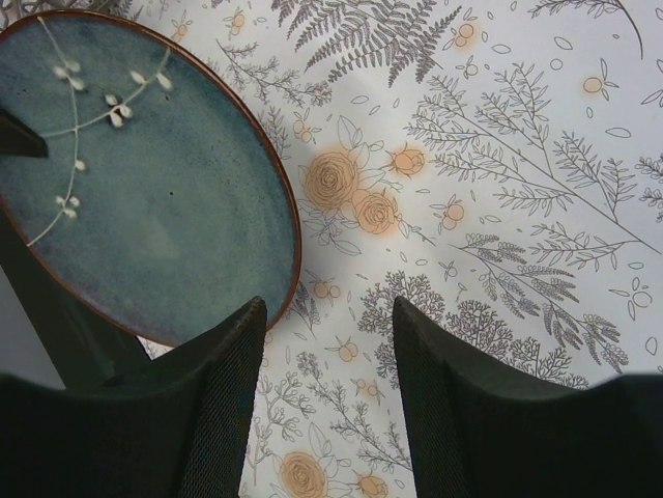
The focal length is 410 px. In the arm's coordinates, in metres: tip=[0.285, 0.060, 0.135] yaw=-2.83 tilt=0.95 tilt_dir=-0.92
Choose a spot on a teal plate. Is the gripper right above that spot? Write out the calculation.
Teal plate: at (157, 210)
Spot straight below the gripper: (413, 284)
Offset right in the image: about -0.144 m
Offset up in the image: about 0.048 m
Image right, in the arm's axes = (cos(yaw), sin(yaw)) = (cos(-2.83), sin(-2.83)) = (-0.952, -0.307)
Image up, in the arm's axes = (-sin(yaw), cos(yaw)) = (0.307, -0.952)
Move = offset right * image right + offset up * image up = -0.144 * (-0.952, -0.307) + 0.048 * (0.307, -0.952) = (0.152, -0.001) m
New position = tip + move = (0.285, 0.060) + (0.152, -0.001) = (0.437, 0.059) m
Distance to move = sqrt(0.152^2 + (-0.001)^2) = 0.152 m
Lined up (within 0.02 m)? 0.152 >= 0.02, so no
